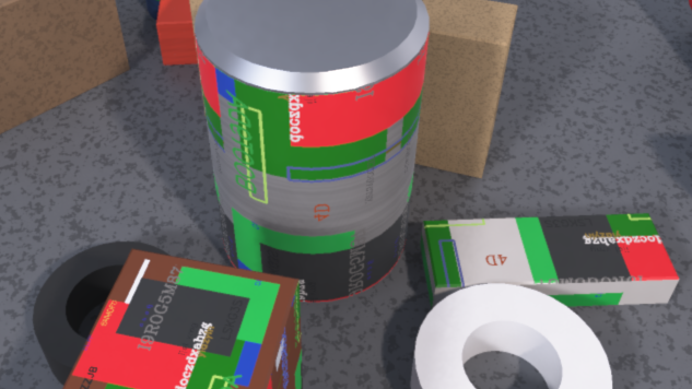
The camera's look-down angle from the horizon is 48 deg.
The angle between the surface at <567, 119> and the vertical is 90 deg.
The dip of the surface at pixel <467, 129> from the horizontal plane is 90 deg.
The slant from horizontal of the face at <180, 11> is 0 deg.
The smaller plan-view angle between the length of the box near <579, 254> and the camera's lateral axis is 4 deg.
